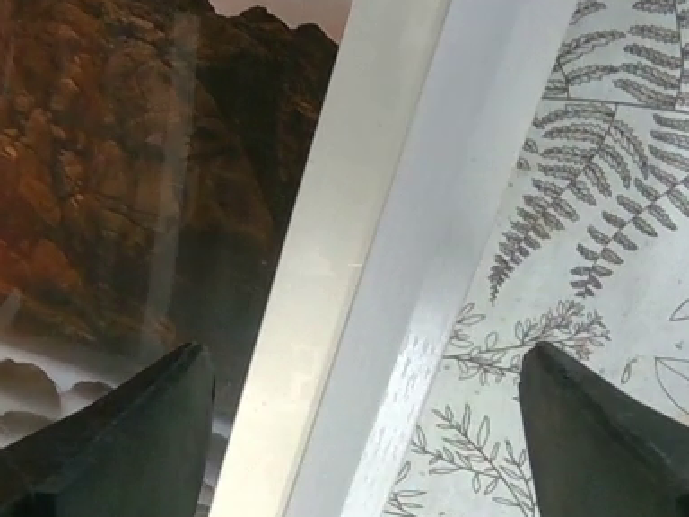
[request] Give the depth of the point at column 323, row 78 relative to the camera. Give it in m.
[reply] Looks like 0.180 meters.
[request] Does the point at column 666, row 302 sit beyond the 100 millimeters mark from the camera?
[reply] Yes
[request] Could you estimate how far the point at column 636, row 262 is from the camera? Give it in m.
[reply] 0.192 meters, roughly.
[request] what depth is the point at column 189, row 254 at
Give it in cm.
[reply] Roughly 20.0 centimeters.
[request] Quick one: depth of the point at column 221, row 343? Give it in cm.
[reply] Approximately 21.0 centimeters.
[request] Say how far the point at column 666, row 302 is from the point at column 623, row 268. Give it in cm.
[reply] approx 1.5 centimeters
